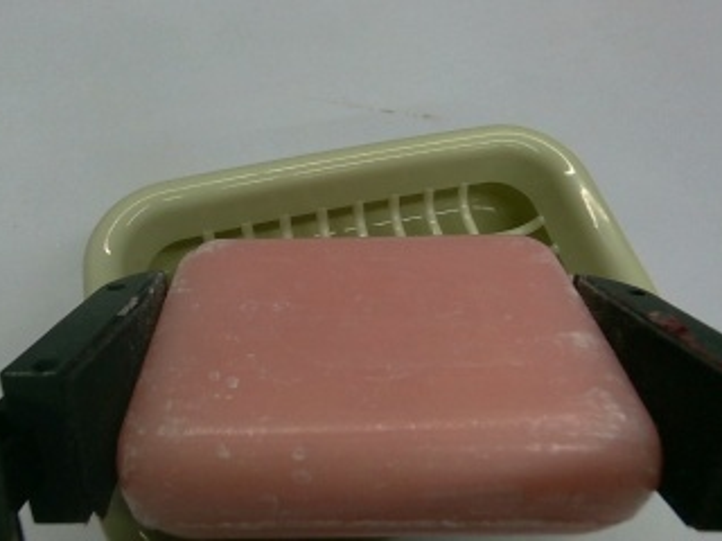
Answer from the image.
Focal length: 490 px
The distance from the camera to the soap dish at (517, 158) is 12.8 centimeters.
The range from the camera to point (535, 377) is 6.9 centimeters.
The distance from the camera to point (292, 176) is 11.6 centimeters.
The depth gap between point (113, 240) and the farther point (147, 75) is 6.2 centimeters.
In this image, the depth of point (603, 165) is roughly 17.0 centimeters.
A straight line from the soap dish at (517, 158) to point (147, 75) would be 12.7 centimeters long.
